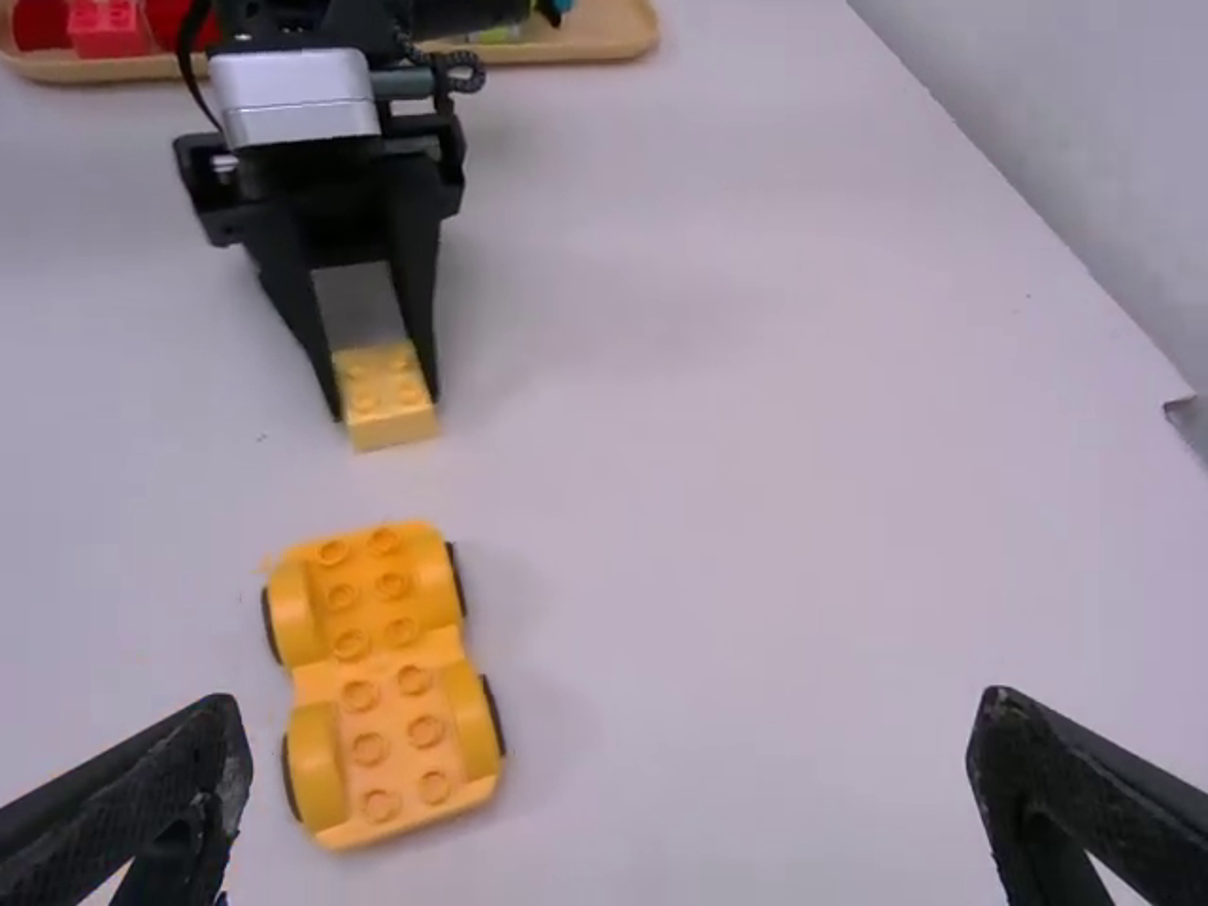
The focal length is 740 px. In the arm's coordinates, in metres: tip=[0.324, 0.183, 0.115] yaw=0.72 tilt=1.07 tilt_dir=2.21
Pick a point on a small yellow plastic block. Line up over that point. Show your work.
Small yellow plastic block: at (391, 737)
Where the gripper would land: (548, 870)
Error right in the picture: about -0.048 m
Error up in the picture: about 0.032 m
Picture right, in the arm's axes = (cos(yaw), sin(yaw)) = (cos(0.72), sin(0.72)) = (0.752, 0.659)
Picture up, in the arm's axes = (-sin(yaw), cos(yaw)) = (-0.659, 0.752)
Move = error right * picture right + error up * picture up = -0.048 * (0.752, 0.659) + 0.032 * (-0.659, 0.752) = (-0.057, -0.008) m
Goal = tip + move = (0.324, 0.183) + (-0.057, -0.008) = (0.267, 0.175) m
Length of the move = sqrt((-0.057)^2 + (-0.008)^2) = 0.058 m
Already lined up (within 0.02 m)? 0.058 >= 0.02, so no
